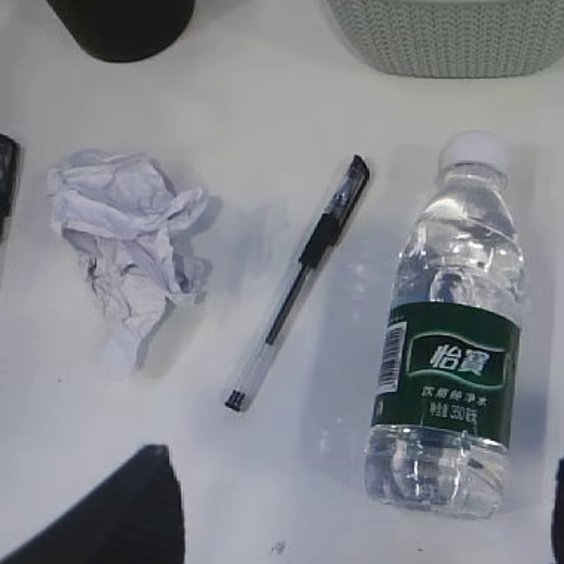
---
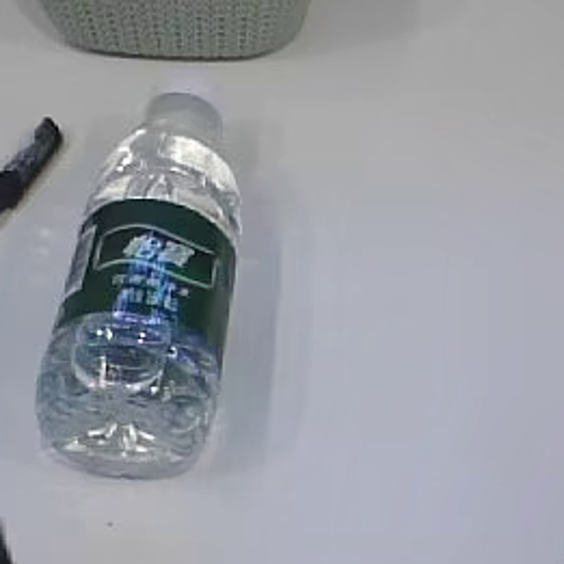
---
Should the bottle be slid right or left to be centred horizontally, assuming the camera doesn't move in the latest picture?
right
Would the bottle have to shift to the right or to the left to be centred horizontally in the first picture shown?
left
